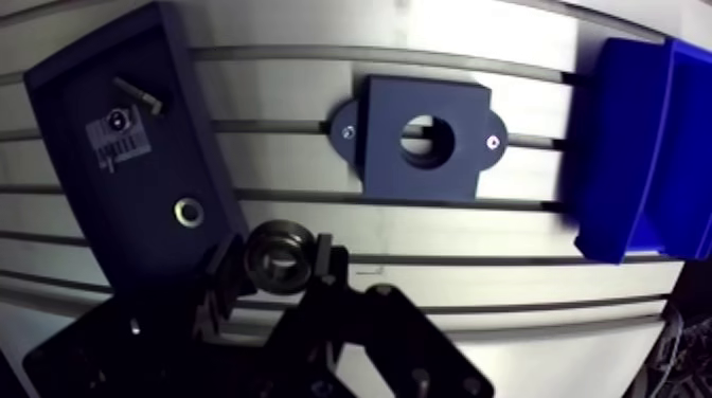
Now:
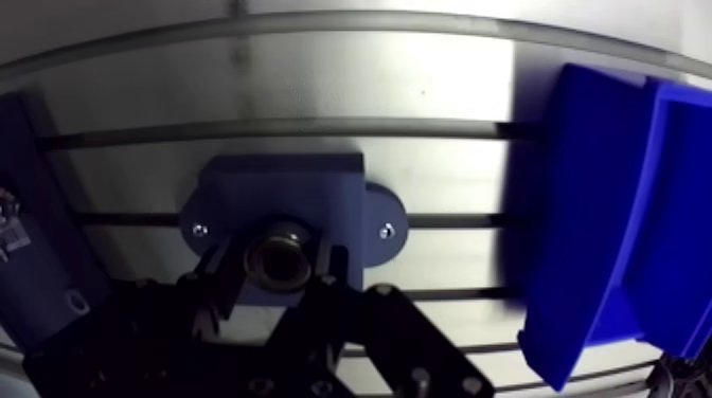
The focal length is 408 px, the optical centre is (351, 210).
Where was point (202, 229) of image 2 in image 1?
[352, 132]
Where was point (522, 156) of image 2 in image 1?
[580, 98]
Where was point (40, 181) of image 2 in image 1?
[191, 84]
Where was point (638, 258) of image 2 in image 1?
[655, 189]
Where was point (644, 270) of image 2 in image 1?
[661, 198]
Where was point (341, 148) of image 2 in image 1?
[465, 79]
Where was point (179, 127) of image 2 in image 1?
[337, 50]
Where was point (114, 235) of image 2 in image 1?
[252, 142]
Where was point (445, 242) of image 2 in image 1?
[526, 159]
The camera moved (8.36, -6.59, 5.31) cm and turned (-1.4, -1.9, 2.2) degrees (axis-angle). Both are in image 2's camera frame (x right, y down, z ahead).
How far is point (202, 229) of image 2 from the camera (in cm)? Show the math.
Match in image 1: (352, 132)
Lens distortion: too large to triangulate
Depth by eye ≈ 20.4 cm
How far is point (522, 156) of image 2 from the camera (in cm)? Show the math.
Match in image 1: (580, 98)
Lens distortion: too large to triangulate
Depth by eye ≈ 19.1 cm
